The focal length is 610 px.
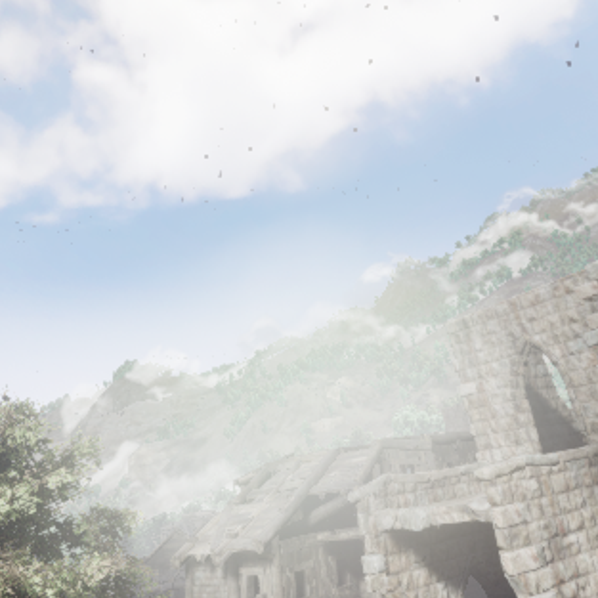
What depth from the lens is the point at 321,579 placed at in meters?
25.9

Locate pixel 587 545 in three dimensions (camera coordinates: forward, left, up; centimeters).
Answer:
(1494, -659, -548)

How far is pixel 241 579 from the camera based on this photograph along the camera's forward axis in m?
25.5

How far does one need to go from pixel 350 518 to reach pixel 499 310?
1284 cm

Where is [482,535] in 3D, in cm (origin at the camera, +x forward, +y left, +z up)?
(1758, -495, -621)

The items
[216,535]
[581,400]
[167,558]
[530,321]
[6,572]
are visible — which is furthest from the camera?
[167,558]

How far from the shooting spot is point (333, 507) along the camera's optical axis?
25735mm

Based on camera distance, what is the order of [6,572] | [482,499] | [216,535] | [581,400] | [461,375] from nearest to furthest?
[6,572]
[482,499]
[581,400]
[461,375]
[216,535]

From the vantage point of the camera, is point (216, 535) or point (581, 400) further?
point (216, 535)

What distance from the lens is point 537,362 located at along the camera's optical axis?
23026mm

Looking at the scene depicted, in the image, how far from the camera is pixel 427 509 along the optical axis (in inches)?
595

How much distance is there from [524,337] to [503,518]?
6.78 meters

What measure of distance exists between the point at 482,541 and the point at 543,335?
5.90 metres

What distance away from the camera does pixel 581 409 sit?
17437 mm

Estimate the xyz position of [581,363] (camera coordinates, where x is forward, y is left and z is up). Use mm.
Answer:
(17403, -7864, -1696)

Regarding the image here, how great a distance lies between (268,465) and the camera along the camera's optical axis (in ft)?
104

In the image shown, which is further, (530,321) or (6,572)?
(530,321)

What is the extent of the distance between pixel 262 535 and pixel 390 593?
9503 mm

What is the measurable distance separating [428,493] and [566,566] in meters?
3.68

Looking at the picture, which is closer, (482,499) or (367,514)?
(482,499)

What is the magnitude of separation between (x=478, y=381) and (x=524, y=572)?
7644mm

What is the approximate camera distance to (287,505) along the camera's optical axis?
25.7 m

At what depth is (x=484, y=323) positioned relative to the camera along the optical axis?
20.2 metres
